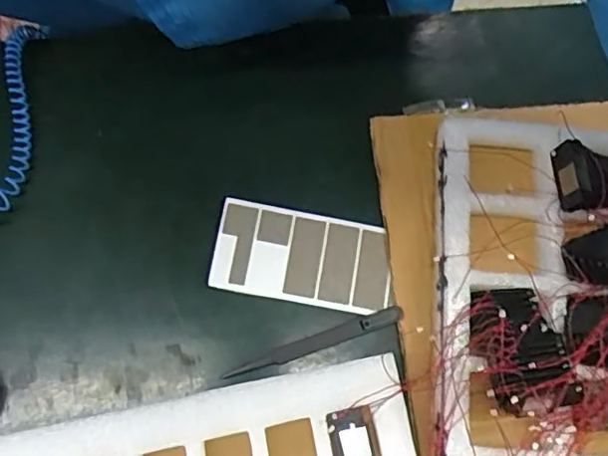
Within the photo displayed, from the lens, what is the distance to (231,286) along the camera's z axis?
36.0 centimetres

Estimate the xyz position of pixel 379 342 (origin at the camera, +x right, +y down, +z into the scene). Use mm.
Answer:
(46, 69, 360)

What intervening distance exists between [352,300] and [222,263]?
8.3 centimetres

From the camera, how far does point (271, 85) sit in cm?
40.4

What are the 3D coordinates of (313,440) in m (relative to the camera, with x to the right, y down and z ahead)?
(0.005, 0.121, 0.338)

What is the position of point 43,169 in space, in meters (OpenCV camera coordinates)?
(-0.168, -0.038, 0.383)

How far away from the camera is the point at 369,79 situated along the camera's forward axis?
412mm

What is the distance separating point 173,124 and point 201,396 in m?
0.18

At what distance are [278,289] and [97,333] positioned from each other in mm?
113

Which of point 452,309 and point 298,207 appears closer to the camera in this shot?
point 452,309

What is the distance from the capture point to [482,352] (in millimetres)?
320

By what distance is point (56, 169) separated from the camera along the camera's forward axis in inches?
15.06

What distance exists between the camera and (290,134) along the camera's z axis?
0.40 metres

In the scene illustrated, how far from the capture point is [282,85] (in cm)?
40.5

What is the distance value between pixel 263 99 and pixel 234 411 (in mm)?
203

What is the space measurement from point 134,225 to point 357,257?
0.472ft

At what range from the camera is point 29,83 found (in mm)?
387

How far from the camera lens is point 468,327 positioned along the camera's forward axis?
336 millimetres

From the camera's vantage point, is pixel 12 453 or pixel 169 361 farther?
pixel 169 361

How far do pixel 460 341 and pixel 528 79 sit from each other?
0.20m

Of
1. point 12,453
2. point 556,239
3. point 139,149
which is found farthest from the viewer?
point 139,149

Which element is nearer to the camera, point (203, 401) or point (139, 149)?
point (203, 401)

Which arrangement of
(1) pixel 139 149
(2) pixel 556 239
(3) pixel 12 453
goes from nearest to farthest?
(3) pixel 12 453 → (2) pixel 556 239 → (1) pixel 139 149
